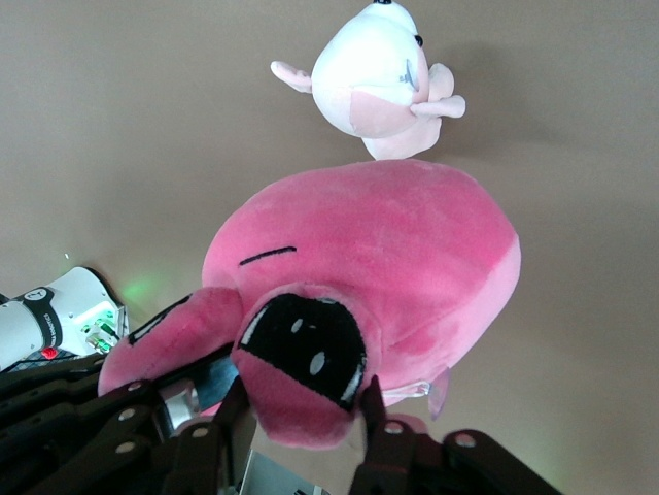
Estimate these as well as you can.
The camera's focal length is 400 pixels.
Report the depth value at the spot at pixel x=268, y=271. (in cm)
17.2
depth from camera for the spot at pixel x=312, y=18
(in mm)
486
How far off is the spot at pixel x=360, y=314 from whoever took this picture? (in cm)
14.7
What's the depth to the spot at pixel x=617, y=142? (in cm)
39.8
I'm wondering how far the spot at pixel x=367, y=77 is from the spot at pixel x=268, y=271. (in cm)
21.4
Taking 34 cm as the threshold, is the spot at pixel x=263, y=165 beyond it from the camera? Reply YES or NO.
YES
